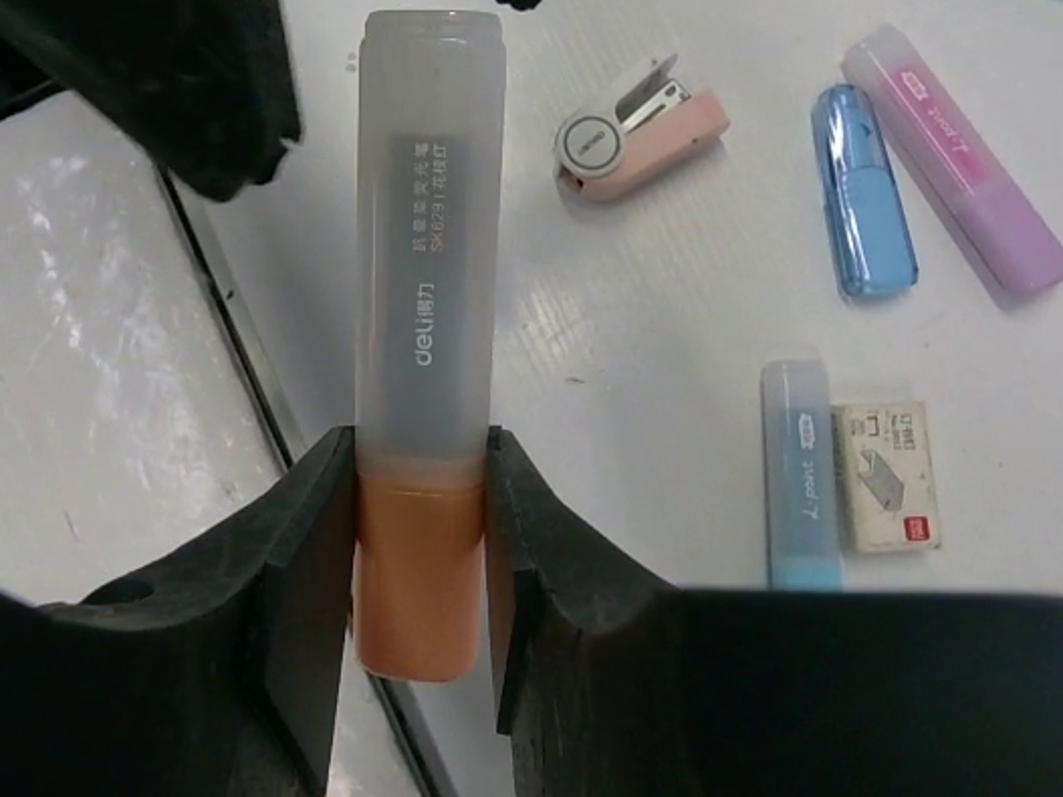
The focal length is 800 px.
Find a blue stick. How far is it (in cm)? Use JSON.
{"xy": [858, 220], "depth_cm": 30.0}
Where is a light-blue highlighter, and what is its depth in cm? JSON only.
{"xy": [801, 495], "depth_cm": 28.7}
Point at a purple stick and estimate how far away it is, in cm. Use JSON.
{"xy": [957, 160], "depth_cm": 29.7}
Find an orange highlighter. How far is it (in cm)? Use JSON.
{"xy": [428, 271], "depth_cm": 12.8}
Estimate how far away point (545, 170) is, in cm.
32.5
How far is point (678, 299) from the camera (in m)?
0.31
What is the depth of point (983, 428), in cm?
29.9
